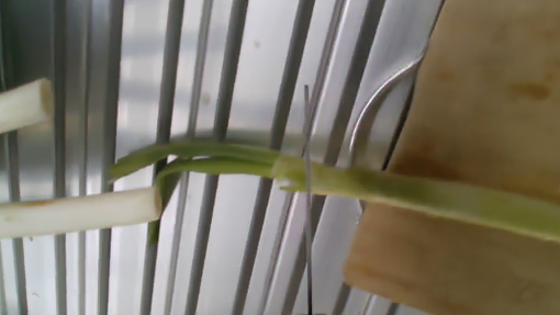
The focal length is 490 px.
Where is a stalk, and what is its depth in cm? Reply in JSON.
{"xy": [20, 107], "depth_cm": 22.9}
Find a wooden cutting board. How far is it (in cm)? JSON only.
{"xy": [539, 109], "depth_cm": 28.1}
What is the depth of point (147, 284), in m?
0.410
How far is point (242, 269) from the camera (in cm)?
38.7
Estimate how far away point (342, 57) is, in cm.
30.3
